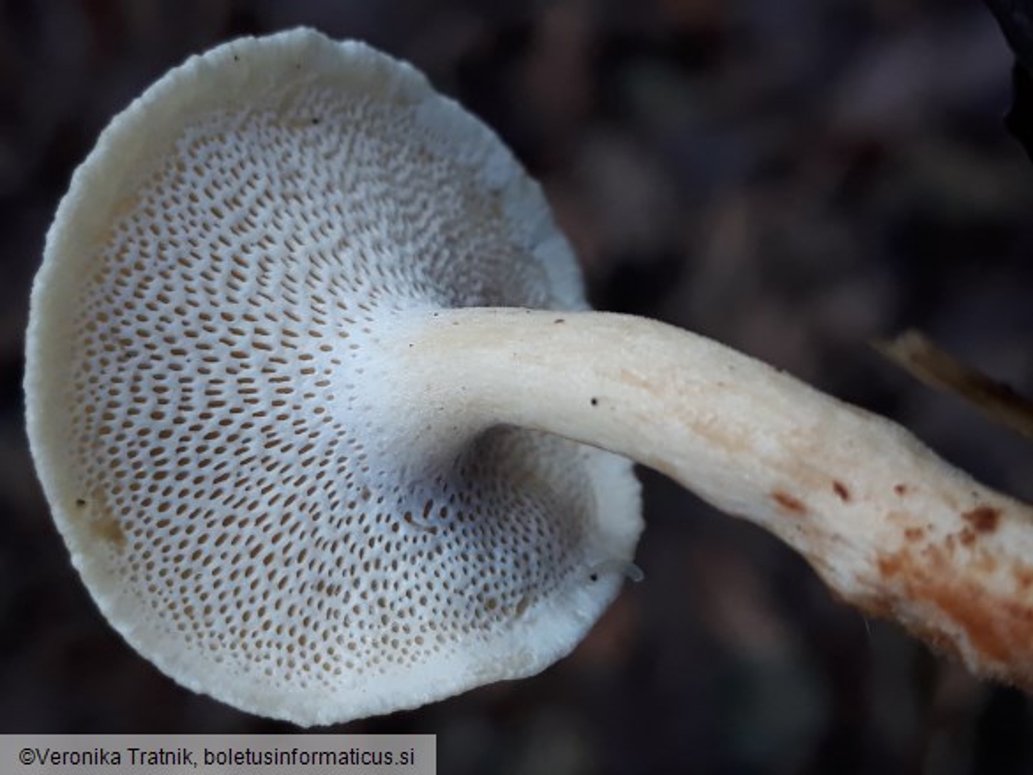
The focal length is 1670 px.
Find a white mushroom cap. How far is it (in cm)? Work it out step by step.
Position in the image: (281, 391)
Opposite edges: (202, 57), (403, 703)
Size in the image = √((403 − 202)² + (703 − 57)²) = 677 px
Real size ≈ 4.1 cm
Depth = focal length × real size ÷ size in the image = 1670 × 4.1 ÷ 677 = 10.1 cm
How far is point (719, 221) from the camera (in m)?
0.134
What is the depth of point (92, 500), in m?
0.098
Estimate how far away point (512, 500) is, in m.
0.111
